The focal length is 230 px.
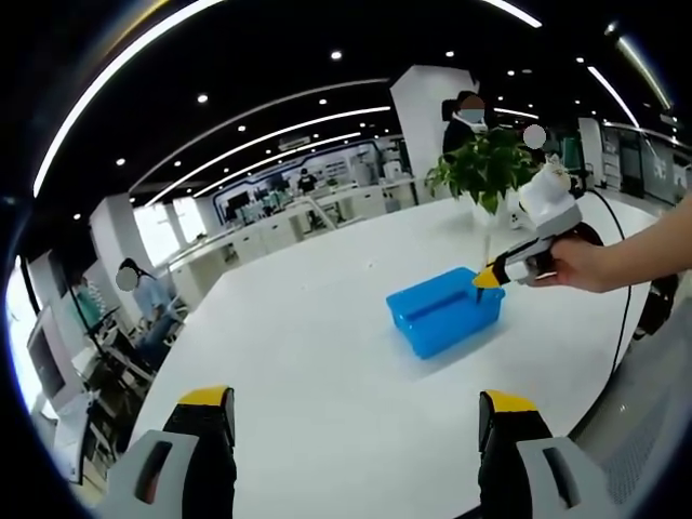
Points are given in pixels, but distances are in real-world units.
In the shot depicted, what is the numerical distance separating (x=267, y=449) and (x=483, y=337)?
34.9 cm

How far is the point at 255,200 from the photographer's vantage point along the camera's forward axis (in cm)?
463.6

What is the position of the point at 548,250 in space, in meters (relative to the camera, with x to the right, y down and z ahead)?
(0.214, -0.033, 0.190)

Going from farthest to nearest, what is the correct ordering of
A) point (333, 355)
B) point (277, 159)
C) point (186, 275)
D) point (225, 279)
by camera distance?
point (277, 159), point (186, 275), point (225, 279), point (333, 355)

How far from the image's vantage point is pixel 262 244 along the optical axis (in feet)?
8.386

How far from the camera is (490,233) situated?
0.629 meters

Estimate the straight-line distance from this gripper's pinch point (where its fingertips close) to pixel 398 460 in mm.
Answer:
158

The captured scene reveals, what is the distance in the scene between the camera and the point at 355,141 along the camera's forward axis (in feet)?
14.799

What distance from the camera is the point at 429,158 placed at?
2.889 meters

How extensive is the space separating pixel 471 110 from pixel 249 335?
1.858 meters

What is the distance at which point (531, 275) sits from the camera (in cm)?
21.2

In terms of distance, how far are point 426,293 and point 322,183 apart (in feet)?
16.308

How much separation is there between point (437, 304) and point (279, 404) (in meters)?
0.317

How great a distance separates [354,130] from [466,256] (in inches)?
201.22

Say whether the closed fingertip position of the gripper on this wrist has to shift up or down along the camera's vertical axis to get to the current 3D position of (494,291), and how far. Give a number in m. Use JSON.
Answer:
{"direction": "up", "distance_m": 0.040}

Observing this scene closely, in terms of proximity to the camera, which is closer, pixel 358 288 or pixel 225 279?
pixel 358 288

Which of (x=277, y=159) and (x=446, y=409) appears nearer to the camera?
(x=446, y=409)

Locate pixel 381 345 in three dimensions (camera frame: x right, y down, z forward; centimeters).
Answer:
(3.7, 10.6, 35.8)

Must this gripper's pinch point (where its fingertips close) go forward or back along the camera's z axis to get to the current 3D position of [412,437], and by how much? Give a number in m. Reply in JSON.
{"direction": "forward", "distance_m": 0.092}

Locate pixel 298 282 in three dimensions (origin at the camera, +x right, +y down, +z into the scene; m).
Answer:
(-0.179, 0.008, 0.673)

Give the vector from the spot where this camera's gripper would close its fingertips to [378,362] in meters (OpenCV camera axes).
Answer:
(0.027, 0.066, 0.211)

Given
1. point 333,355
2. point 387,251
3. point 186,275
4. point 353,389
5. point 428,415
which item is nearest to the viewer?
point 428,415

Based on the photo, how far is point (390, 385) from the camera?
0.283 meters

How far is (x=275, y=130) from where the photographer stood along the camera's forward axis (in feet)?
12.174

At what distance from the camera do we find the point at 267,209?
473.1 centimetres

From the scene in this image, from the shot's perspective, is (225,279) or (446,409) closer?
(446,409)

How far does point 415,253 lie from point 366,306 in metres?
0.255
